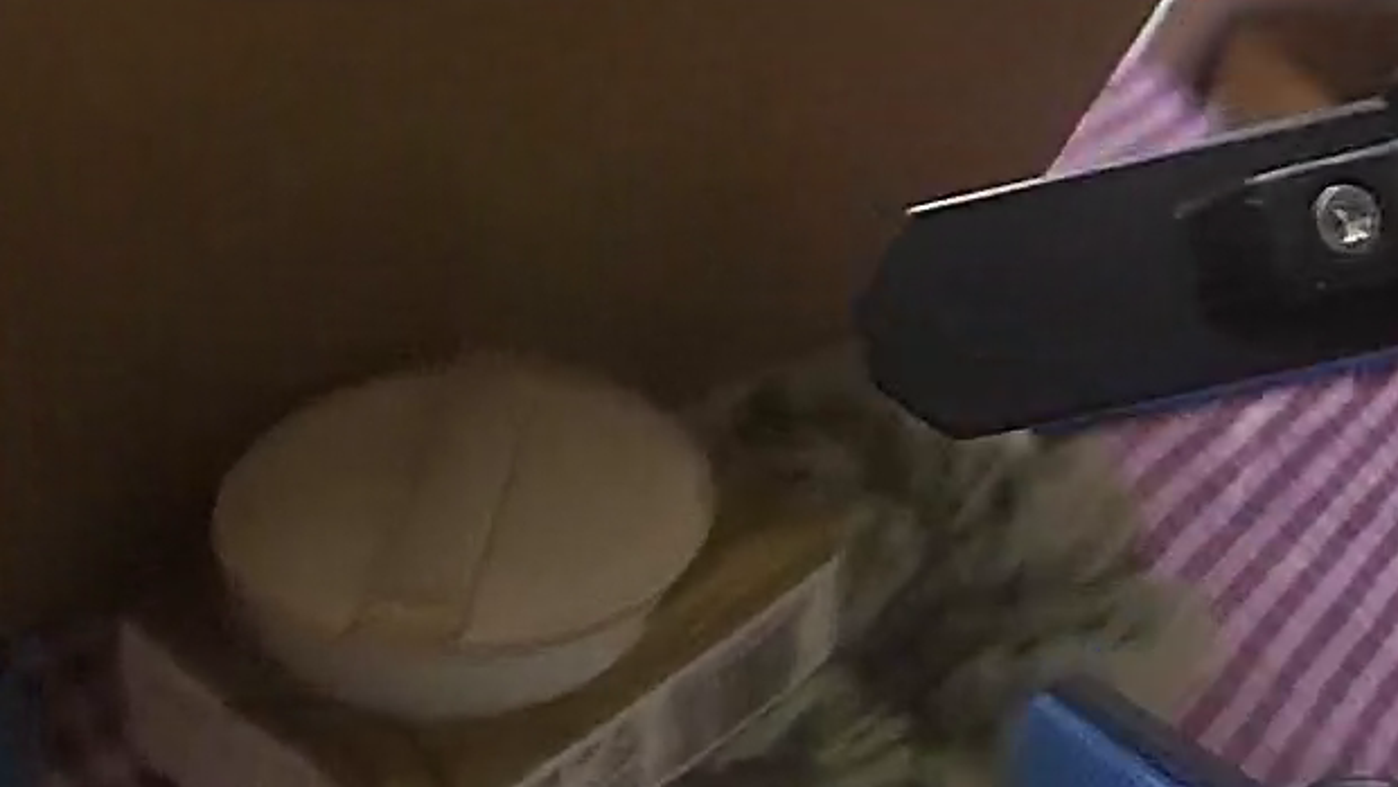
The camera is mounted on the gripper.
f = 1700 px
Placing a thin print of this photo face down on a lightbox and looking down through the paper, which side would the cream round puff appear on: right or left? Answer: Right
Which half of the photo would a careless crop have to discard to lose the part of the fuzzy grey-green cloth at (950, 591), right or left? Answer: Right
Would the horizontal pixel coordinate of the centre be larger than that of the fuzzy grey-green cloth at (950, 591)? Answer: No
